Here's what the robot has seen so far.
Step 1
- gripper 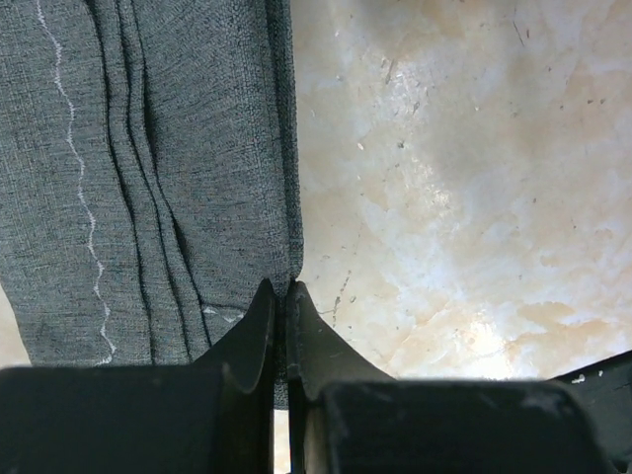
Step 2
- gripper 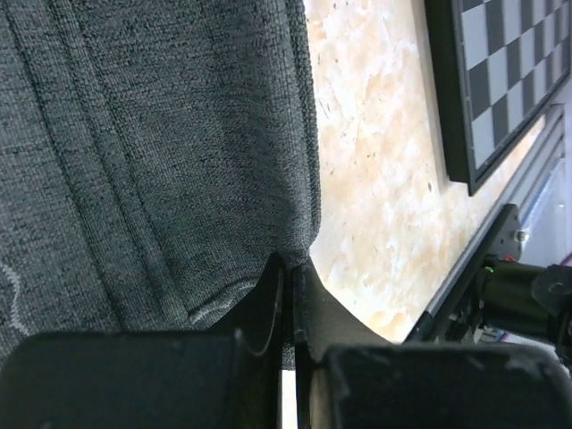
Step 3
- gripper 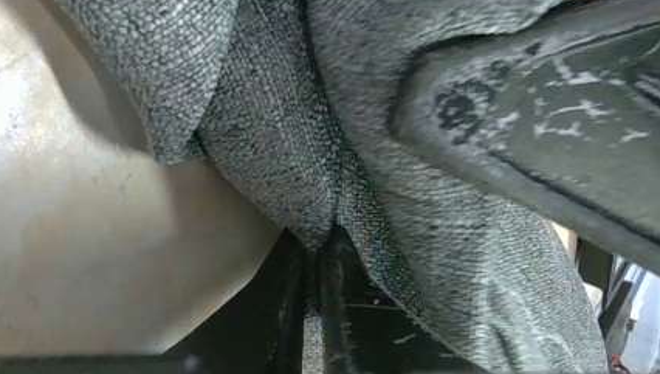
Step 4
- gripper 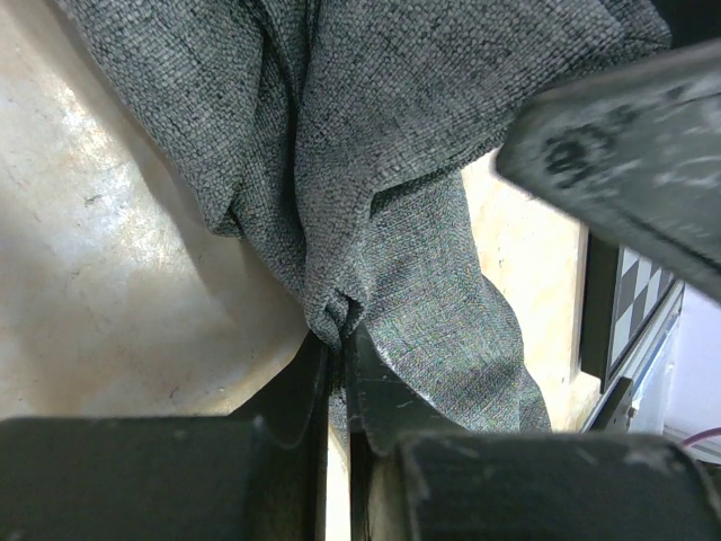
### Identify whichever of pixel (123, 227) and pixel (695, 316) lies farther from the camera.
Pixel (695, 316)

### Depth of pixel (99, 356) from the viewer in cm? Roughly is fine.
10cm

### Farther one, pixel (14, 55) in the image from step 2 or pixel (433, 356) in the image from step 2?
Pixel (14, 55) in the image from step 2

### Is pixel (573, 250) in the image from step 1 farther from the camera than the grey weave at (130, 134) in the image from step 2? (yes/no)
Yes

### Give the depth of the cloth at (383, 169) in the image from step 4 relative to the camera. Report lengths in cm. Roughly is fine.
9cm

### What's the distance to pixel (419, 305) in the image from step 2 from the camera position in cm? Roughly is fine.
29cm

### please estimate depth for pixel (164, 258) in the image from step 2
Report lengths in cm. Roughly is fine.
14cm

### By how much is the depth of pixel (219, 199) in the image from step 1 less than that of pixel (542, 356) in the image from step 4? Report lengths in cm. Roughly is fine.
15cm

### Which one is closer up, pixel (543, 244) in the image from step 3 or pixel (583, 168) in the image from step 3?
Pixel (583, 168) in the image from step 3

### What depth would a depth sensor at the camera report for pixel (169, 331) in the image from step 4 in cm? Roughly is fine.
12cm

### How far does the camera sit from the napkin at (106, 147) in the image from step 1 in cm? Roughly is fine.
17cm

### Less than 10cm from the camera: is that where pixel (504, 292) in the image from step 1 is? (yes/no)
No

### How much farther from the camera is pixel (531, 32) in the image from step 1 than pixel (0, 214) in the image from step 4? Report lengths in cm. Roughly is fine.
10cm

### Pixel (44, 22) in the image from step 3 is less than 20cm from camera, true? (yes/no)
Yes

